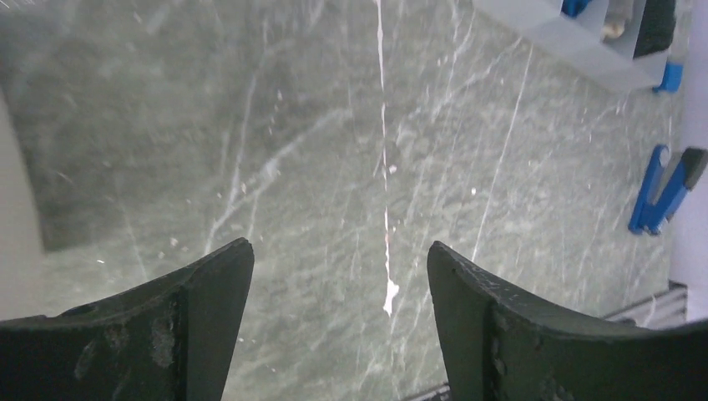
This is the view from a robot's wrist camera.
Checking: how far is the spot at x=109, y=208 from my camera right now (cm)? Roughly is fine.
26
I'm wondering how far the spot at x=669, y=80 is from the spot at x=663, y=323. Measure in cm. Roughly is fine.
43
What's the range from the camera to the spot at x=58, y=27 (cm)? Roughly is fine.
23
